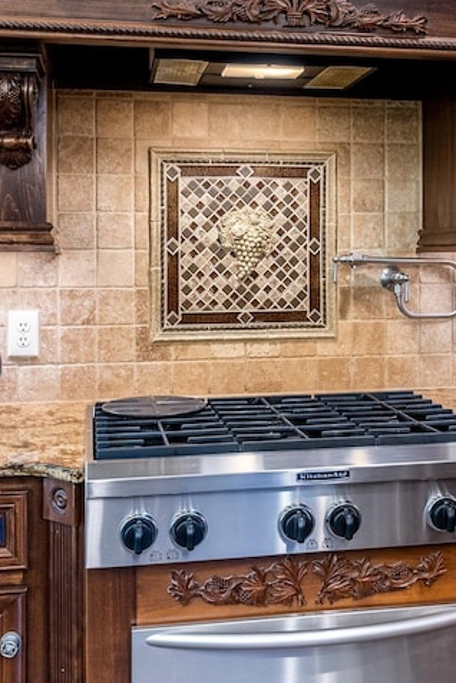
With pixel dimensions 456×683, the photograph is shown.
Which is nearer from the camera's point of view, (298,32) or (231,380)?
(298,32)

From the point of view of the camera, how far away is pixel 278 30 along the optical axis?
175 cm

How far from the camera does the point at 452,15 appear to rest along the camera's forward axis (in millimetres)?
1812

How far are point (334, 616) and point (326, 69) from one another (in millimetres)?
1288

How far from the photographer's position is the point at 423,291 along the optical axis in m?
2.51

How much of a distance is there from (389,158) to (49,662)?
1.63 m

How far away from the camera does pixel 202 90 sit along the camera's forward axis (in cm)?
231

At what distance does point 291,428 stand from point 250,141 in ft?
2.97

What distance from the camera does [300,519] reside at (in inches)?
67.7

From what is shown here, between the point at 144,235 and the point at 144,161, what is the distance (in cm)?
21

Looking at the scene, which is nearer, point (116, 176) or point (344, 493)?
point (344, 493)

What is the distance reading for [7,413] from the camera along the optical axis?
2199 millimetres

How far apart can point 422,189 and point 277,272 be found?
0.52 meters

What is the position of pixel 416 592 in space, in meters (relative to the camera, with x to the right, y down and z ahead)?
(0.41, 0.54, 1.84)

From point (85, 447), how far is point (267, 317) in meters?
0.80

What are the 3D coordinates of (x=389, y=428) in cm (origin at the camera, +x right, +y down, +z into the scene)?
(37, 20, 193)

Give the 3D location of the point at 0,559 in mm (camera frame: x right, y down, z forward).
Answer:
(-465, 442, 1763)

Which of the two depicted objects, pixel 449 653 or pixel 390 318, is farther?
pixel 390 318

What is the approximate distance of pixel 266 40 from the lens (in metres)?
1.74

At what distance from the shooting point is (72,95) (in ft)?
7.43

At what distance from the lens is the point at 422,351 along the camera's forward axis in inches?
99.7
